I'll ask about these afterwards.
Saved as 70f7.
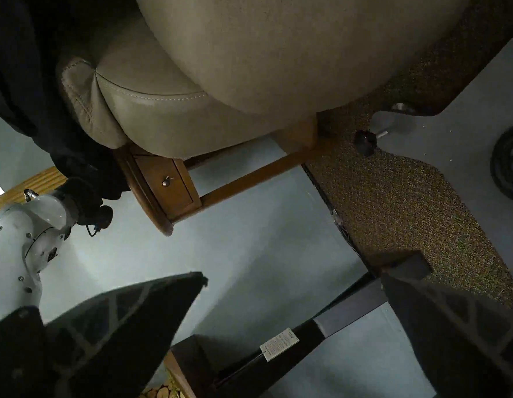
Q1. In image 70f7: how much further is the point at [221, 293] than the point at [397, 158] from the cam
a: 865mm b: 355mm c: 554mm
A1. b

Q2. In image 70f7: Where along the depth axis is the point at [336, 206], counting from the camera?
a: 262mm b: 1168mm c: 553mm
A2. b

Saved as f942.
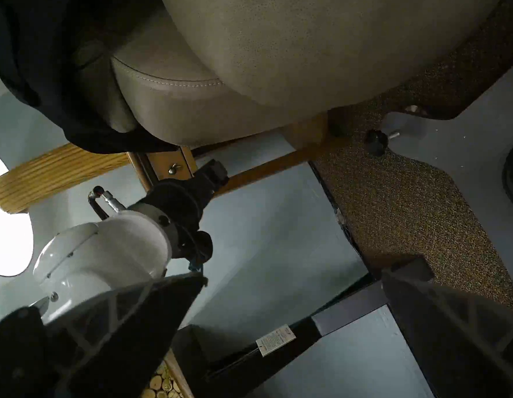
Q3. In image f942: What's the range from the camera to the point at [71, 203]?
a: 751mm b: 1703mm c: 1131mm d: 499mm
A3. c

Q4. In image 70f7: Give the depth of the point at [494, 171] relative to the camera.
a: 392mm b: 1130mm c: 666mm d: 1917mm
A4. a

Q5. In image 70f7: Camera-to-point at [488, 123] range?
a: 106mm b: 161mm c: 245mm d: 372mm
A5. d

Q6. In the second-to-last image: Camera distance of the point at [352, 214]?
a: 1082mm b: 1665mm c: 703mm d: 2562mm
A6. a

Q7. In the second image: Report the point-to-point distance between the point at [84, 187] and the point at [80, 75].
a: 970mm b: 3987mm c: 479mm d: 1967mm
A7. a

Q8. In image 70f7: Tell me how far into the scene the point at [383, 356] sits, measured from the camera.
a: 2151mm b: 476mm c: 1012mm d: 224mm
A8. c

